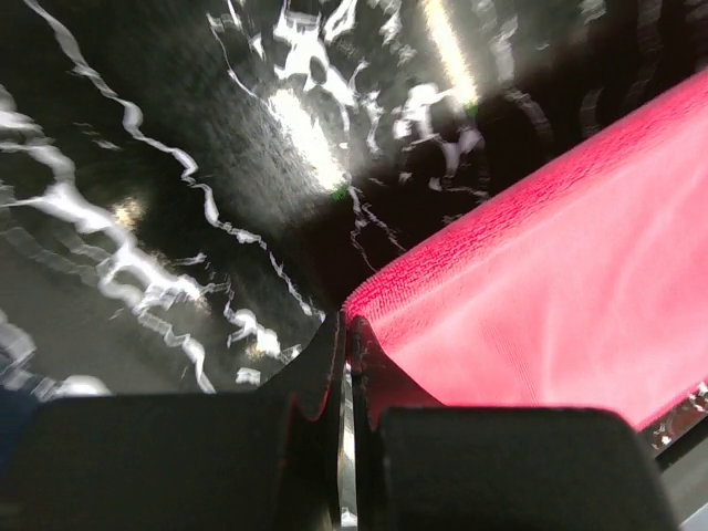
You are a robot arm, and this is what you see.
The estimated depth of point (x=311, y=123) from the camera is 16 cm.
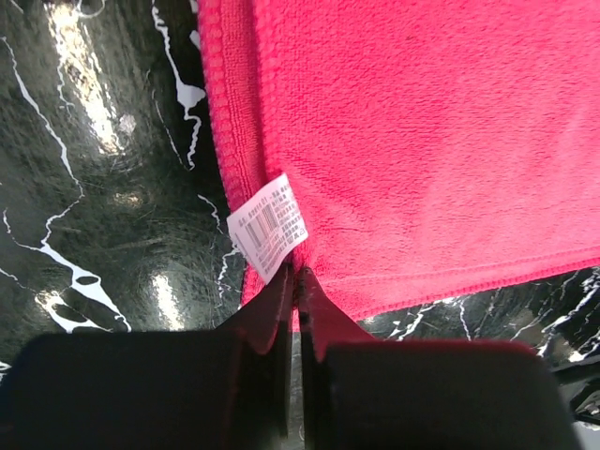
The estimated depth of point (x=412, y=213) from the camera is 16 cm.
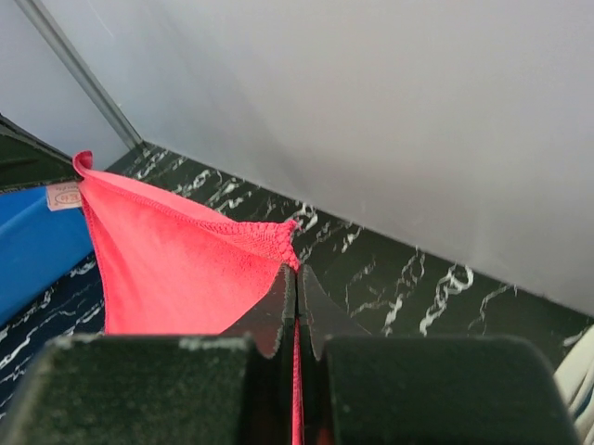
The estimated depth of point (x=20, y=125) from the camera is 68 cm.
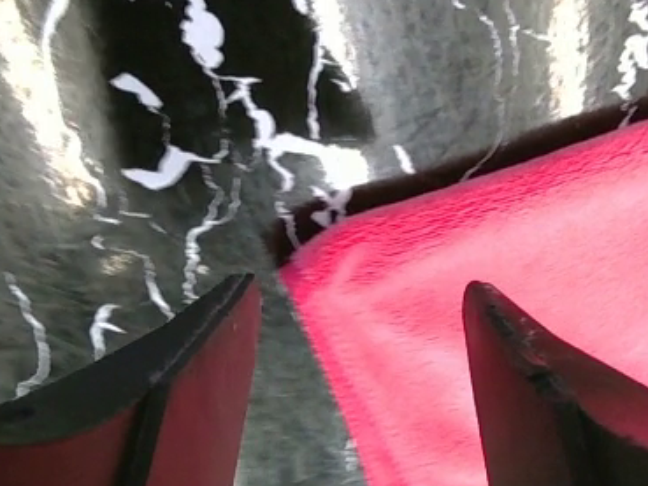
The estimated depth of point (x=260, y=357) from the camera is 21 cm.
